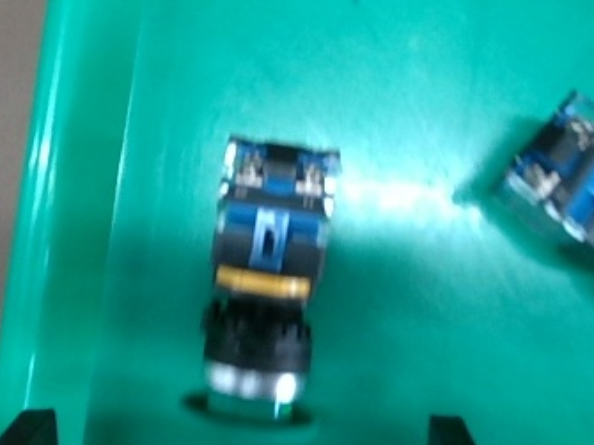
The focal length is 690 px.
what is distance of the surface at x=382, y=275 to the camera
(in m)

Roughly 0.208 m.

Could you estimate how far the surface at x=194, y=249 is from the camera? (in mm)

Its depth is about 212 mm.

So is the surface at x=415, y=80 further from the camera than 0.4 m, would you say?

No

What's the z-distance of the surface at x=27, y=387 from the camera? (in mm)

Approximately 193 mm.

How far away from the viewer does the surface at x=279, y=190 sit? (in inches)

Its depth is about 6.9 in.

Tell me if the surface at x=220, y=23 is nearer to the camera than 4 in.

No

